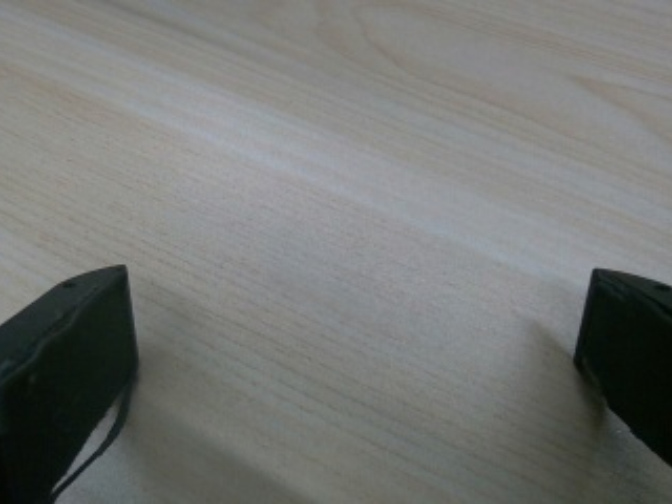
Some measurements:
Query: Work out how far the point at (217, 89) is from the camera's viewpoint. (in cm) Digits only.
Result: 13.2
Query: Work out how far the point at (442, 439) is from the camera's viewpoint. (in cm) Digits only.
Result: 9.2
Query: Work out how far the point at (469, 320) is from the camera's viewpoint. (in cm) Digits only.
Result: 10.3
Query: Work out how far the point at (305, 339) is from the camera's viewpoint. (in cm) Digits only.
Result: 10.0
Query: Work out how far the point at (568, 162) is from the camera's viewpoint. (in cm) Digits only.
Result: 12.5
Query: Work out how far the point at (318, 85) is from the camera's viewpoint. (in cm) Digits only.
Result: 13.4
